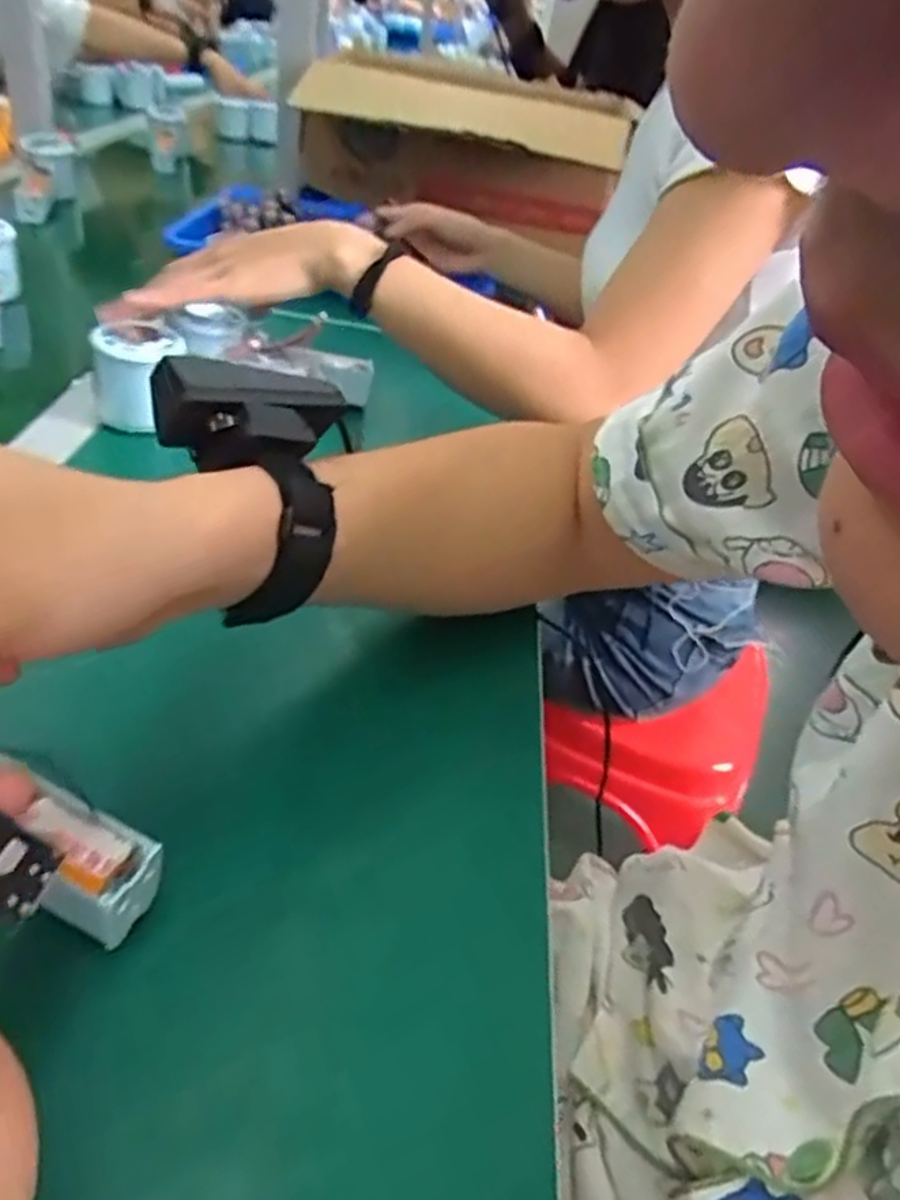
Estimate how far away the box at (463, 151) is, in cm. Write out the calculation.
Edge pixels: (289, 101), (619, 175)
True size ≈ 42.1 cm
Size in the image = sqrt((619 - 289)^2 + (175 - 101)^2) = 338 px
Focal length ≈ 820 px
Depth = focal length * true size / size in the image = 820 * 42.1 / 338 = 102.1 cm
